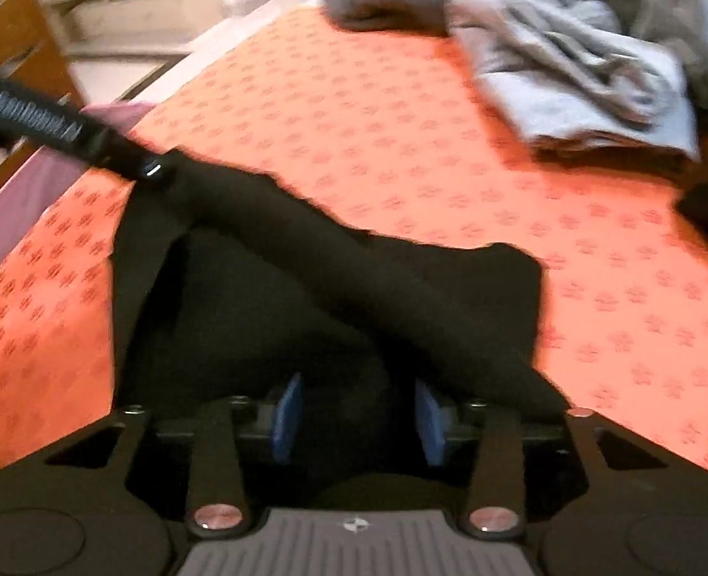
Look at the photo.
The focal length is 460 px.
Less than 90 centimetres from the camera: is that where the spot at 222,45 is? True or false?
False
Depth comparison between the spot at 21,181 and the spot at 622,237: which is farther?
It's the spot at 21,181.
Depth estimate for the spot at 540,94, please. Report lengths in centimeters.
23.7 centimetres, roughly.
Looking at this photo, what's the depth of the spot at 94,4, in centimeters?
About 243.1 centimetres from the camera.
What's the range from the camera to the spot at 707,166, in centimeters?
Approximately 22.6 centimetres.
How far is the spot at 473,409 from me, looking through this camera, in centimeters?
I'd say 9.0 centimetres.
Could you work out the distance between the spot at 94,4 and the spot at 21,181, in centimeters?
That's roughly 286.8 centimetres.
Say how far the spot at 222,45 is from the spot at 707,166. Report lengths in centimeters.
It's about 255.9 centimetres.
